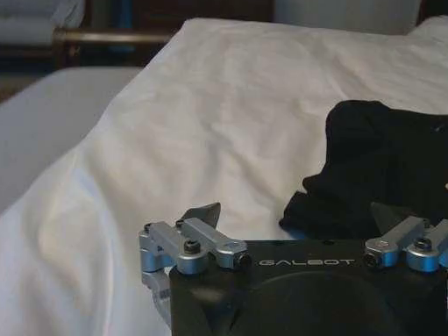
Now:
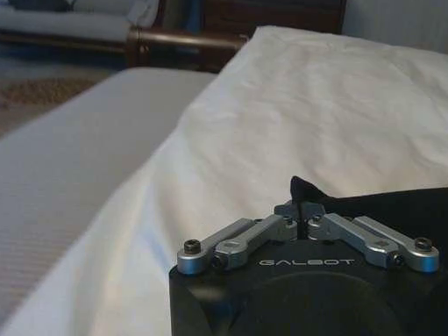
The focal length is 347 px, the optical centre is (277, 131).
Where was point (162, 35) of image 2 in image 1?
[90, 35]
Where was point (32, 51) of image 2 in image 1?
out of view
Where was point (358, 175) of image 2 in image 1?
[248, 130]
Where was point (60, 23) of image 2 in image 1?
out of view
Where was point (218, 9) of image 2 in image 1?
[149, 4]
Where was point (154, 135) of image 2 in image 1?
[91, 129]
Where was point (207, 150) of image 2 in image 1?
[129, 125]
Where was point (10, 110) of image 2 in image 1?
out of view
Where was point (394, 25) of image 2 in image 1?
[323, 8]
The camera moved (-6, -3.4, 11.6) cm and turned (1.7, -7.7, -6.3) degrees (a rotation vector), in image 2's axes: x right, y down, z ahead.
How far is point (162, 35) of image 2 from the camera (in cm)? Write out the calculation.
Same point in image 1: (90, 35)
Lens distortion: small
With the camera's turn undone = (90, 35) rotated by (-1.7, 7.7, 6.3) degrees = (158, 35)
Shift in x = 158 − 162 = -4 px, too small to triangulate
Depth ≈ 137.7 cm
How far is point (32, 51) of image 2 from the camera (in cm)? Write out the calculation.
Same point in image 1: out of view, so can't triangulate
Depth ≈ 302.6 cm
